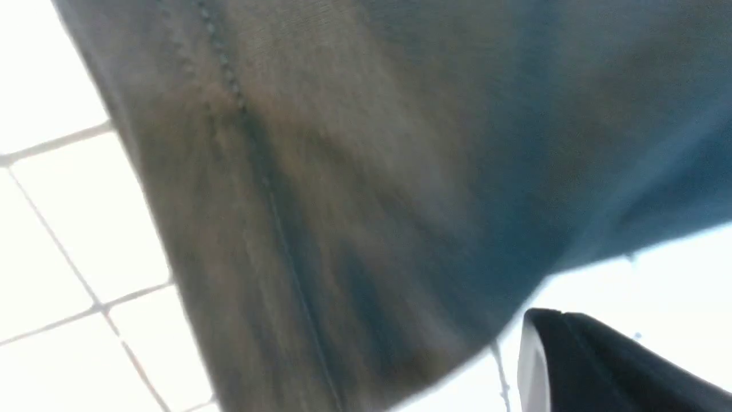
In the depth comparison of pixel (146,392) and pixel (183,74), the closer one is pixel (183,74).
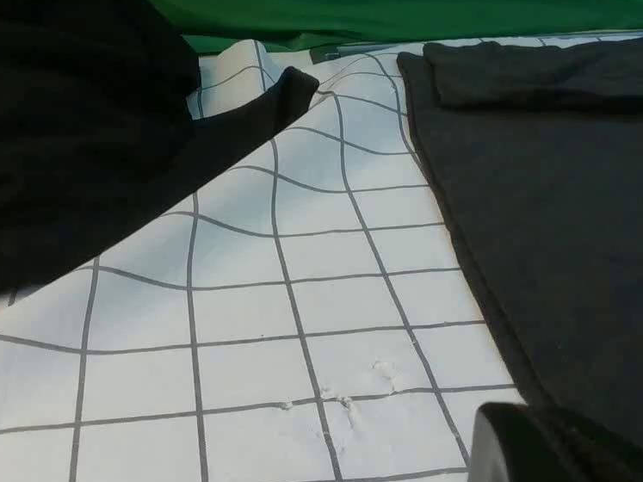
In the depth comparison of pixel (363,219) and pixel (442,78), the closer one is pixel (363,219).
